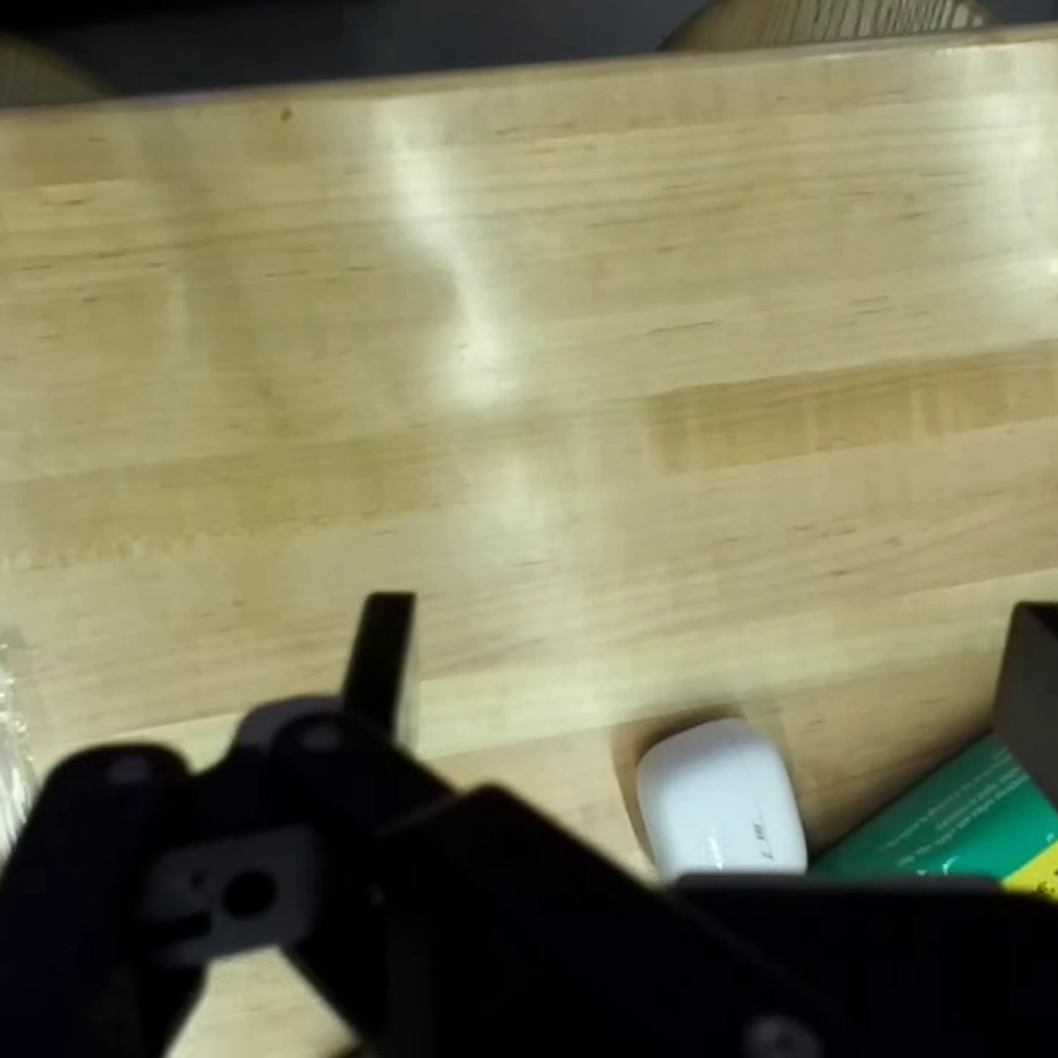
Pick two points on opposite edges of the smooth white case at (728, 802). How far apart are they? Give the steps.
True size ≈ 4.7 cm
Opposite edges: (643, 823), (791, 788)
Size in the image = sqrt((791 - 643)^2 + (823 - 788)^2) = 152 px
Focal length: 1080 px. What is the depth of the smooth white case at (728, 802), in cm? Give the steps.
Depth = focal length * true size / size in the image = 1080 * 4.7 / 152 = 33.4 cm
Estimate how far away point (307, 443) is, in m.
0.316
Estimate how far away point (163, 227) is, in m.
0.298
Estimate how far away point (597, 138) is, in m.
0.316
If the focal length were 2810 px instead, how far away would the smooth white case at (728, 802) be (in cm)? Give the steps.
Depth = focal length * true size / size in the image = 2810 * 4.7 / 152 = 86.9 cm
